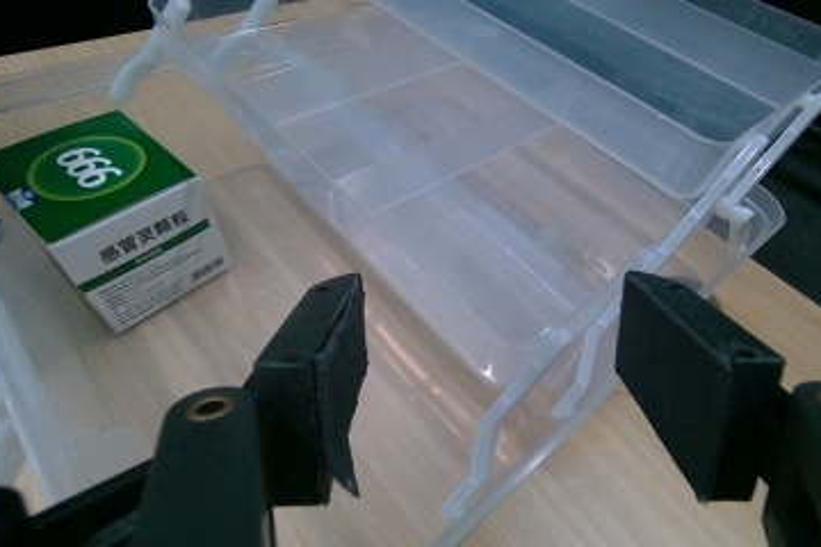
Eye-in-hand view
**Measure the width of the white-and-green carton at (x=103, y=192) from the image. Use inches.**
Around 3.1 inches across.

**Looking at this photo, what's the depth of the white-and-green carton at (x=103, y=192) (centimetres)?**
25.8 centimetres or so.

